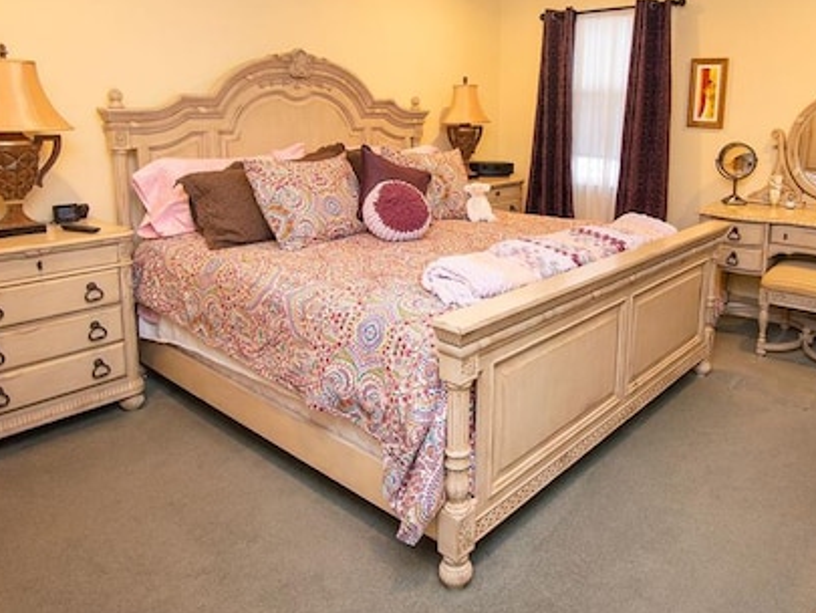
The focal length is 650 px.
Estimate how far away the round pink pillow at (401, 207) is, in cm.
307.6
